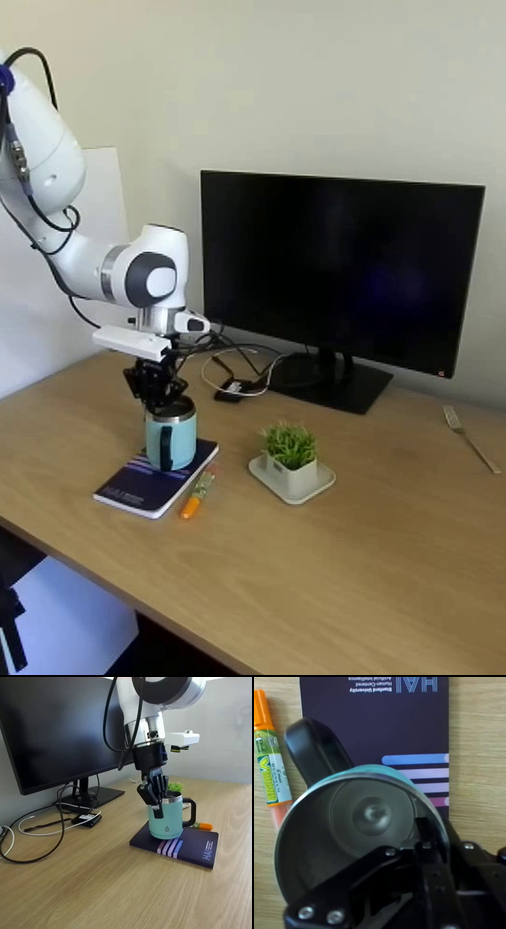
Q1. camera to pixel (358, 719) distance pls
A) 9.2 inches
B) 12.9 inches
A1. A

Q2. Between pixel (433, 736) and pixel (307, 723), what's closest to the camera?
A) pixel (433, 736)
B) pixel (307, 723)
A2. B

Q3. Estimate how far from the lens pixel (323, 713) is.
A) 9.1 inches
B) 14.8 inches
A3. A

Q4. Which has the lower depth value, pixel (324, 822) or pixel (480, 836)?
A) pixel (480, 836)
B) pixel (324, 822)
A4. B

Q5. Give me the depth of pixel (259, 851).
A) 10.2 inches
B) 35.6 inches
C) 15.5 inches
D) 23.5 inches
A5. A

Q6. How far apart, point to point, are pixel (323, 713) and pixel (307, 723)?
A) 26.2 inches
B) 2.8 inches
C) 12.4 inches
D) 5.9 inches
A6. B

